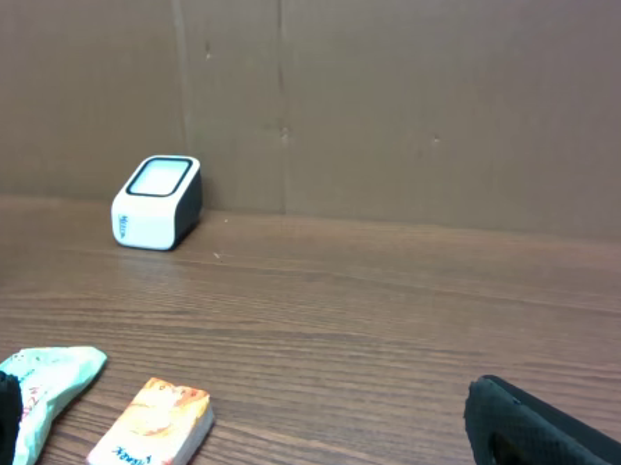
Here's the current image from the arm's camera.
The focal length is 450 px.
the spot at column 467, row 322 to the spot at column 38, row 176 straight line (m): 0.711
direct distance the spot at column 285, row 450–the spot at column 39, row 52 (m): 0.665
the spot at column 38, row 176 depth (m): 0.733
the spot at column 39, row 52 camera distance (m): 0.632
the spot at column 535, row 343 ↔ the spot at column 586, row 210 distance (m): 0.253
the spot at column 285, row 450 depth (from camera) (m): 0.296
